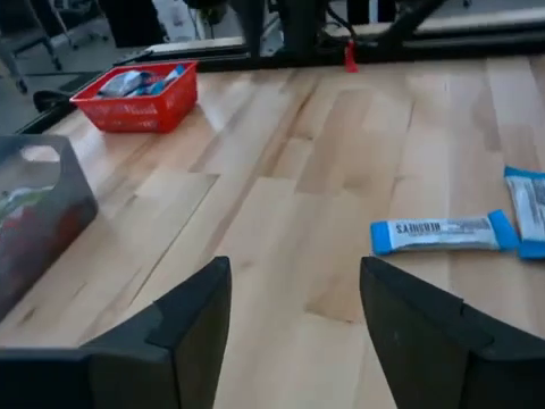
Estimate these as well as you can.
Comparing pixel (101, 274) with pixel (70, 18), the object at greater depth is pixel (70, 18).
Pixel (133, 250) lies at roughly 325 mm from the camera.
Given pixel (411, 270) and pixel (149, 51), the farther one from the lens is pixel (149, 51).
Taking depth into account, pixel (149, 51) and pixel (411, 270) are 684 mm apart.
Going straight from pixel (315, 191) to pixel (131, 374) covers 307 mm.
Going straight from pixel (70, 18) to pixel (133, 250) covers 5395 mm.
